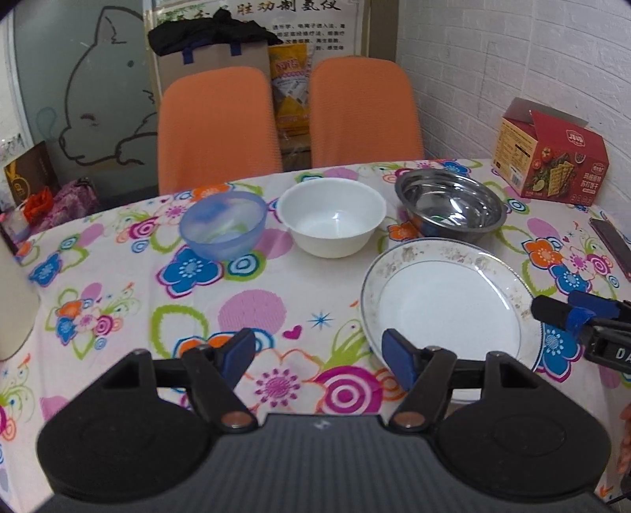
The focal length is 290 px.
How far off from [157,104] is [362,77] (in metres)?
0.883

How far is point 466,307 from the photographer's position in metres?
0.260

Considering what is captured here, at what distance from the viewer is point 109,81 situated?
85.6 cm

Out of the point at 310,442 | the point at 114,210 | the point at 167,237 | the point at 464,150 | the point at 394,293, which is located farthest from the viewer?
the point at 464,150

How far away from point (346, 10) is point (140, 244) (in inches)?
48.59

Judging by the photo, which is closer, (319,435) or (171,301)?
(319,435)

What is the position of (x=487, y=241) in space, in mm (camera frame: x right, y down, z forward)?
(206, -27, 335)

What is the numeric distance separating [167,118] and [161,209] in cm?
48.8

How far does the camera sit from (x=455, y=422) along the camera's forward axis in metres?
0.055

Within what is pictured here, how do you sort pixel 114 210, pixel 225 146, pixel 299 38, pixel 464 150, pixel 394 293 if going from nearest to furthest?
pixel 394 293
pixel 114 210
pixel 225 146
pixel 464 150
pixel 299 38

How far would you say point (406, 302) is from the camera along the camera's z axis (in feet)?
0.881

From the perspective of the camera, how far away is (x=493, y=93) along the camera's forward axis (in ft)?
2.095

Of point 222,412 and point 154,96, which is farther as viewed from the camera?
point 154,96

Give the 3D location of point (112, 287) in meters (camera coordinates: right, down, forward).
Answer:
(-0.249, 0.029, 0.276)

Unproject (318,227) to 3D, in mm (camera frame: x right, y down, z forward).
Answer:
(-9, -41, 349)

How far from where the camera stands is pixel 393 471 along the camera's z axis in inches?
1.72

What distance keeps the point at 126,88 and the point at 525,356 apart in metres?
1.549

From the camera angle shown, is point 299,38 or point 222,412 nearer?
point 222,412

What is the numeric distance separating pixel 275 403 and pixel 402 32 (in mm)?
1391

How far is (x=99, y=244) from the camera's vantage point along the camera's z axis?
33.2 cm

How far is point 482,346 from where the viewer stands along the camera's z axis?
22.8 cm

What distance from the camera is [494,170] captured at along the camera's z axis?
1.597 ft

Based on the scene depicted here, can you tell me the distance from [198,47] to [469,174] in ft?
3.178
